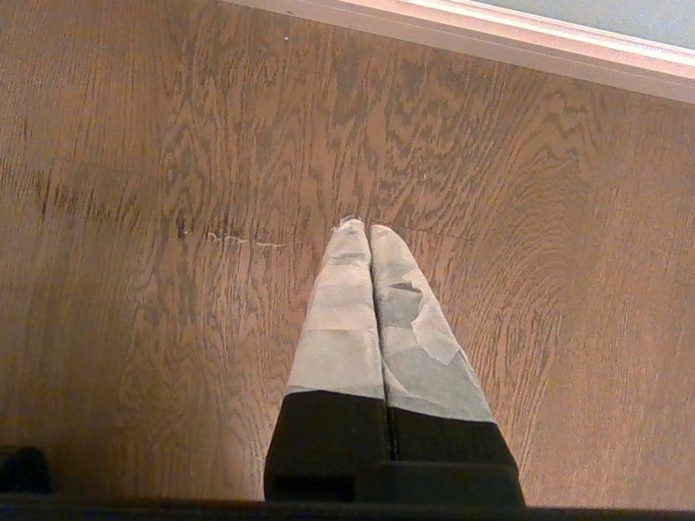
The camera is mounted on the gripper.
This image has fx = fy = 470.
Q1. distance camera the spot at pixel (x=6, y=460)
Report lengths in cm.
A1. About 50cm.

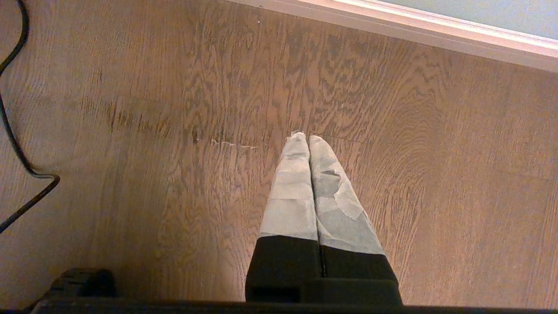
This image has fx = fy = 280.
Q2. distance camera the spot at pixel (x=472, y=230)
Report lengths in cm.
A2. About 61cm.

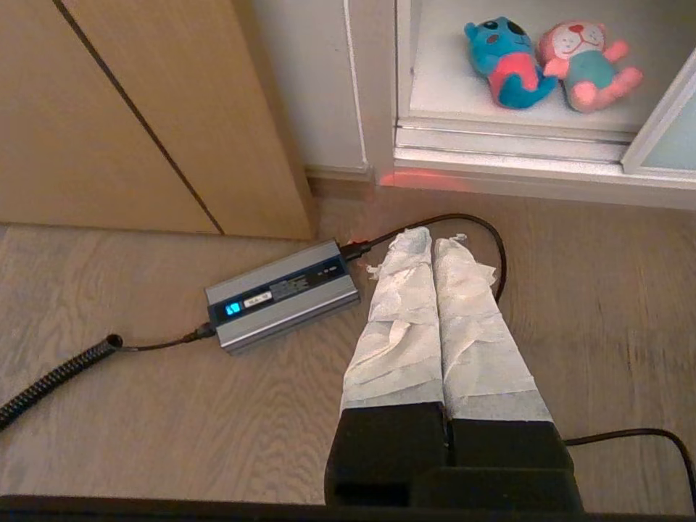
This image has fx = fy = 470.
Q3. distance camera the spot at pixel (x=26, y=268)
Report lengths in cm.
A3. About 86cm.

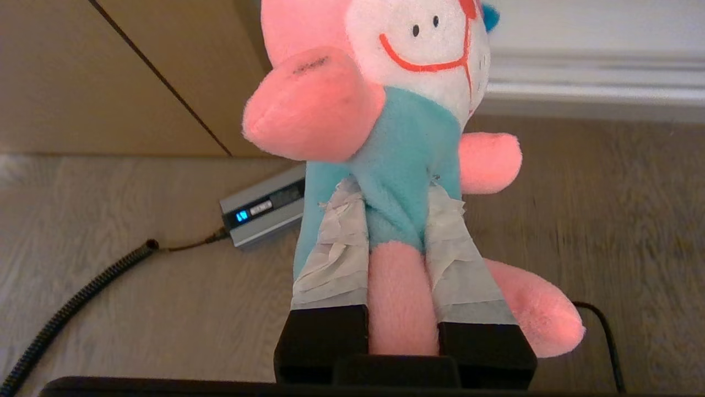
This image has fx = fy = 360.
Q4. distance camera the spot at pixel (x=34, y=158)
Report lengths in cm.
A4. About 82cm.

